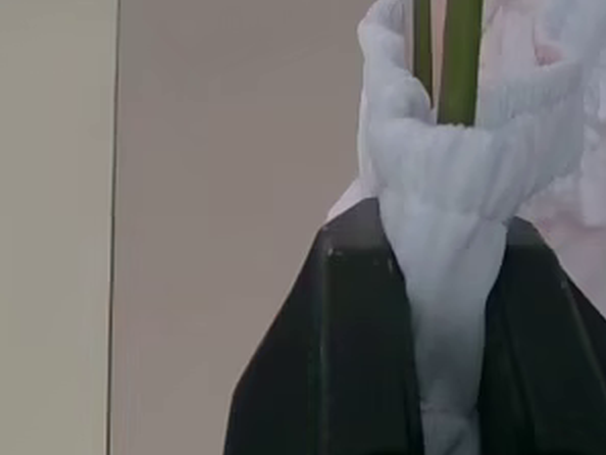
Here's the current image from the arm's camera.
1. Which one is farther, camera-wise: the surface at x=82, y=270 or the surface at x=415, y=221?
Options: the surface at x=415, y=221 | the surface at x=82, y=270
the surface at x=82, y=270
2. Let me know the depth of the surface at x=74, y=239.
Options: 0.37 metres | 0.21 metres
0.37 metres
3. Range to the surface at x=62, y=337?
Options: 0.52 metres | 0.35 metres
0.35 metres
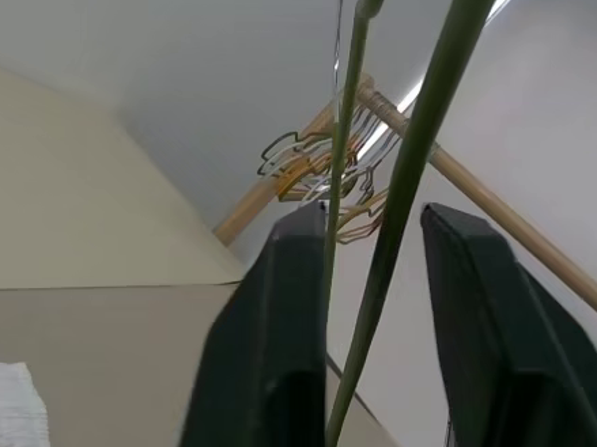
4. Which one is farther, camera-wise: the surface at x=11, y=375 or the surface at x=286, y=307?
Options: the surface at x=286, y=307 | the surface at x=11, y=375
the surface at x=11, y=375
5. Let me know the depth of the surface at x=279, y=235.
Options: 0.05 metres | 0.08 metres | 0.15 metres
0.08 metres
6. Range to the surface at x=317, y=337?
Options: 0.07 metres | 0.18 metres | 0.11 metres
0.07 metres
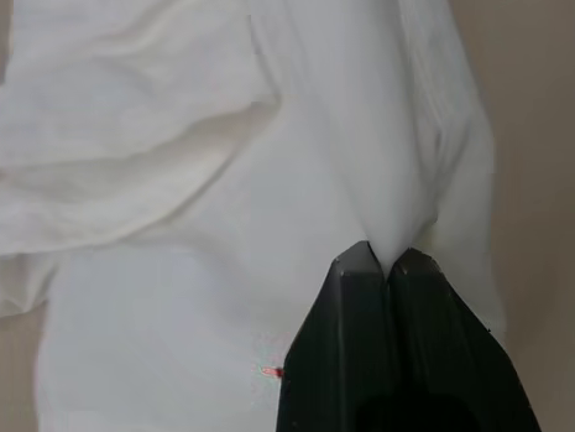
7. Which one is farther, camera-wise: the surface at x=376, y=349 or the surface at x=145, y=219?
Options: the surface at x=376, y=349 | the surface at x=145, y=219
the surface at x=145, y=219
8. Let me know the depth of the surface at x=56, y=425.
Options: 0.13 metres | 0.04 metres | 0.23 metres | 0.07 metres
0.23 metres
9. Range to the surface at x=80, y=8?
Options: 0.28 metres | 0.11 metres | 0.18 metres | 0.43 metres
0.28 metres
